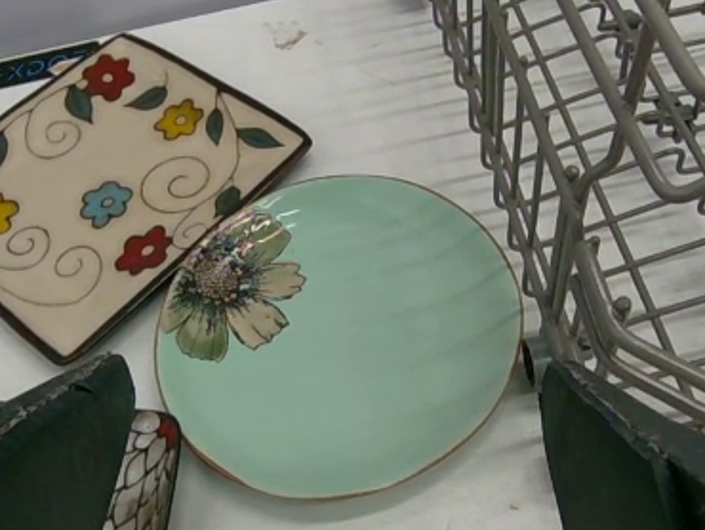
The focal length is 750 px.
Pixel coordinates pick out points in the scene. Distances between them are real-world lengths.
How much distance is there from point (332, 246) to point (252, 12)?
0.253 metres

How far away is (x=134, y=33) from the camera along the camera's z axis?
0.607 meters

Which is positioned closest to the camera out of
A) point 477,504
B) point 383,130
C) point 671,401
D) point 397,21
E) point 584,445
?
point 584,445

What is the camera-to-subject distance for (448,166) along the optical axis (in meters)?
0.478

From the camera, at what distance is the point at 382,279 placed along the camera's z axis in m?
0.432

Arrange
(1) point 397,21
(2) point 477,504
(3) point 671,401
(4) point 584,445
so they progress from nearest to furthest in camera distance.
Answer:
(4) point 584,445 → (3) point 671,401 → (2) point 477,504 → (1) point 397,21

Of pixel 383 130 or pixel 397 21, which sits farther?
pixel 397 21

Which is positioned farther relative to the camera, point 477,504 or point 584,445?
point 477,504

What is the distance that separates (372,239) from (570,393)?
1.067 feet

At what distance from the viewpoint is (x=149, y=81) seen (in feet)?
1.820

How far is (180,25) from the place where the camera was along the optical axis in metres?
0.605

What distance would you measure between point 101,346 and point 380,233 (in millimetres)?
177

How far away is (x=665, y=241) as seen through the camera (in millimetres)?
415

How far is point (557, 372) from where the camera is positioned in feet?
0.449

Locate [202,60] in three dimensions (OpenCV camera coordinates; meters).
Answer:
(-0.113, -0.155, 0.575)

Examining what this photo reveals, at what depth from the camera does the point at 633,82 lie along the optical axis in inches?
8.31

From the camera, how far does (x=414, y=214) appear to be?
0.450 meters

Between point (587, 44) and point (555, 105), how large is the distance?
0.248m

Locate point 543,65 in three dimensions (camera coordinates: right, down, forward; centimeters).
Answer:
(12.4, -12.8, 48.6)

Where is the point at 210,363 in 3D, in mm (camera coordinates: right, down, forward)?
(-78, 54, 413)

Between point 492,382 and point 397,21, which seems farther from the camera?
point 397,21

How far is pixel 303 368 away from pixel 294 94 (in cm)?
22.3

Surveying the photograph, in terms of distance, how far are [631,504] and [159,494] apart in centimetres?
30.8
